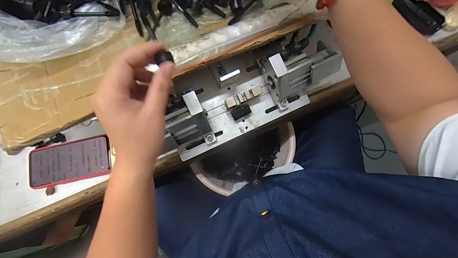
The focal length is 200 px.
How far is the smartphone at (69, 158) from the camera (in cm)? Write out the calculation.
Edges: (28, 171), (109, 153)
True size across the view: about 16.2 cm
Size in the image = sqrt((109 - 28)^2 + (171 - 153)^2) = 83 px
Depth = focal length * true size / size in the image = 200 * 16.2 / 83 = 39.0 cm
